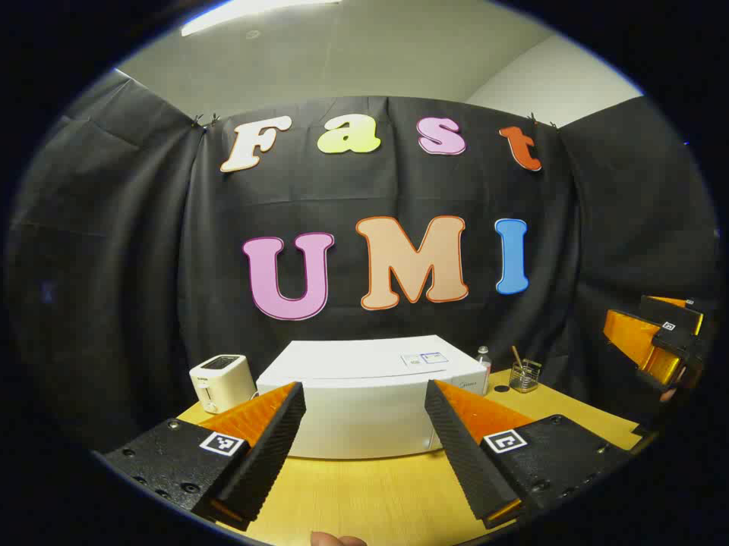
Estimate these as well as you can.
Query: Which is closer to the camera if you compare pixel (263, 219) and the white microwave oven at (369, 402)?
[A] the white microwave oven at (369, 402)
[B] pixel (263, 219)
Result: A
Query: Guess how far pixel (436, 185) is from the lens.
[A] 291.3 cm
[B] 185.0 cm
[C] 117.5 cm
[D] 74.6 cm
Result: D
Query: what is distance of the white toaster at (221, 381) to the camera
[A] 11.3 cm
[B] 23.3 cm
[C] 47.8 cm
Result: C
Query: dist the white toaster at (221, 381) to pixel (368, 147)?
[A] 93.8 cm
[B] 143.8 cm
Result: A
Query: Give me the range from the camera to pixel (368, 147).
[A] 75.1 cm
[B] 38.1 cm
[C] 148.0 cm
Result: A
